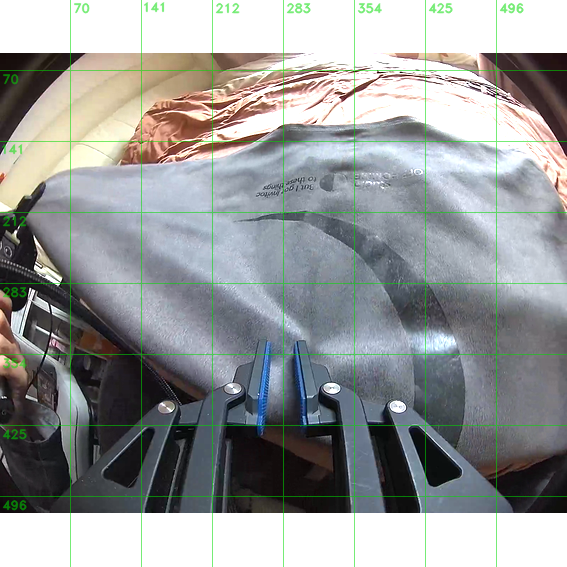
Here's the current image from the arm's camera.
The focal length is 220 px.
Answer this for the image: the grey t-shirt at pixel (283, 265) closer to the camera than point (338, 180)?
Yep
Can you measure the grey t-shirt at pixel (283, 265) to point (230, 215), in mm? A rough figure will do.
79 mm
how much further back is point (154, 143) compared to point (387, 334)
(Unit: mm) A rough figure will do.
448 mm
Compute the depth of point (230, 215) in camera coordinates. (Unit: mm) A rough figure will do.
186 mm
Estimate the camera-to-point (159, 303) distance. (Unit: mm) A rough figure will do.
120 mm
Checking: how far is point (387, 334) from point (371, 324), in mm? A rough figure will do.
10 mm
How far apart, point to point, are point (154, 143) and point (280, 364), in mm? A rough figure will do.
827 mm
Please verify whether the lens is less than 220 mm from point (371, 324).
Yep
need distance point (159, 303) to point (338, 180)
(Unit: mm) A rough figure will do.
167 mm
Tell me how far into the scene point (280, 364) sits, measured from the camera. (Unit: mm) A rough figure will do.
109 mm
